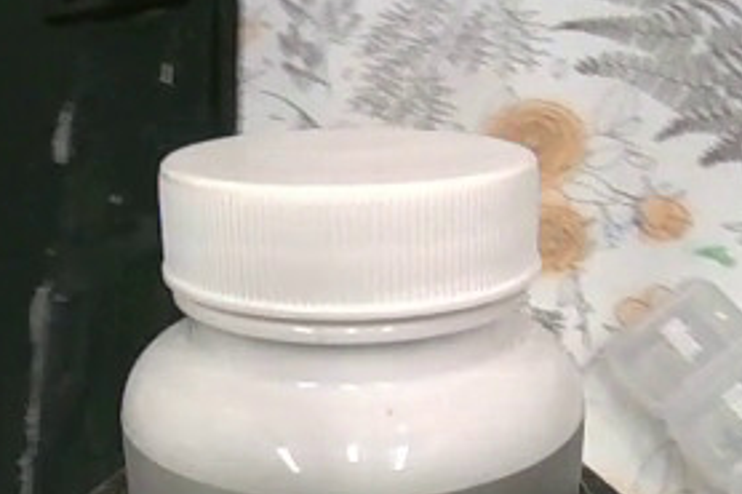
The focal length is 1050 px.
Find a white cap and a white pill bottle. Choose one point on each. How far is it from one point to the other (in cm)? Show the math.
White cap: at (321, 225), depth ≈ 9.2 cm
White pill bottle: at (356, 425), depth ≈ 9.5 cm
Offset across the image ≈ 1.8 cm
Depth offset = 9.5 - 9.2 = 0.3 cm
Distance = √(offset across the image² + depth offset²) = √(1.8² + 0.3²) = 1.8 cm
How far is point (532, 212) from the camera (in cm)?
10.4
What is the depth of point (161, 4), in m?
0.463
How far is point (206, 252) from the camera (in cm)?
9.7
